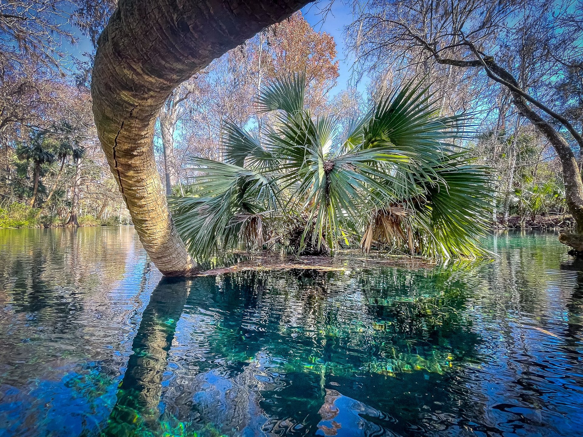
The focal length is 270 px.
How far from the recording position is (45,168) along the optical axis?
73.2 feet

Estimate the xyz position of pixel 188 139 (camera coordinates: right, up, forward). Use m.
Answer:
(-6.26, 4.82, 16.59)

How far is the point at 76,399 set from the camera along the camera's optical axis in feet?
4.25

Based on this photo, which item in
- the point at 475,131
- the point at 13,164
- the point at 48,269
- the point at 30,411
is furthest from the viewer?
the point at 13,164

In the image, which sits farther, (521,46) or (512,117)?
(512,117)

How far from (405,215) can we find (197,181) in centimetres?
312

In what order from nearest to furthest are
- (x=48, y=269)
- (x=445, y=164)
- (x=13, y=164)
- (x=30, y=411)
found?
(x=30, y=411) → (x=445, y=164) → (x=48, y=269) → (x=13, y=164)

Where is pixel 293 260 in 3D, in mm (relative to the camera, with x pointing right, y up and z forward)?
(34, -628, 4055)

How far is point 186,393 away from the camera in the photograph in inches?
52.7

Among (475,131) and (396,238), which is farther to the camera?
(396,238)

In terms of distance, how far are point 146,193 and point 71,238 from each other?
1096 centimetres

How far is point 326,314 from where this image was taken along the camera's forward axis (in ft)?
8.03

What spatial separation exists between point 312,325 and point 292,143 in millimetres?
2185

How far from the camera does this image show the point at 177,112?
12.9m

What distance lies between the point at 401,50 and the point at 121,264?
6.98 meters

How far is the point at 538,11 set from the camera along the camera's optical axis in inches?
184

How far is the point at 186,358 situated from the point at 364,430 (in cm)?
110

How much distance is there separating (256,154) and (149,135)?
7.64 ft

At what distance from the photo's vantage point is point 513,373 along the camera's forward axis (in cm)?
148

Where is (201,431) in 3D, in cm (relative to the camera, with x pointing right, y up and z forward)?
(-37, -88, 113)

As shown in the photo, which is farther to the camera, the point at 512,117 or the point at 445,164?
the point at 512,117

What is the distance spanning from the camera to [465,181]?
321 cm

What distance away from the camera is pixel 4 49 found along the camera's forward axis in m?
4.25
